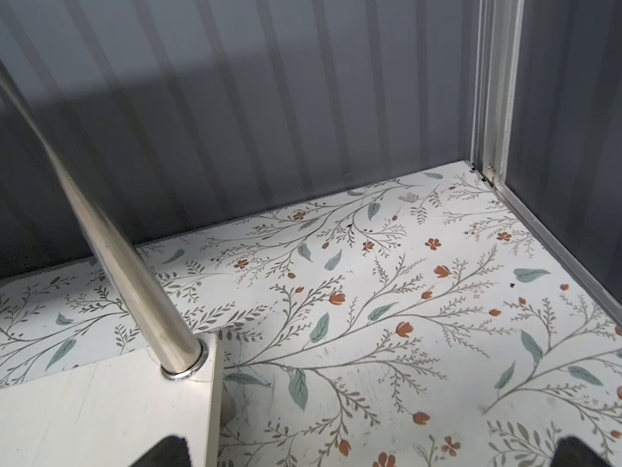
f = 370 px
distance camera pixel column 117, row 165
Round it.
roughly 48 centimetres

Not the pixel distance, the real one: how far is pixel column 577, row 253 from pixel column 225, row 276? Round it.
roughly 39 centimetres

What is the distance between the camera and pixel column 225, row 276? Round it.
roughly 42 centimetres

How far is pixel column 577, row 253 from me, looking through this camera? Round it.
roughly 36 centimetres

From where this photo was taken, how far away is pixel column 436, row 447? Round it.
roughly 24 centimetres

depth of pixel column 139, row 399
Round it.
roughly 25 centimetres

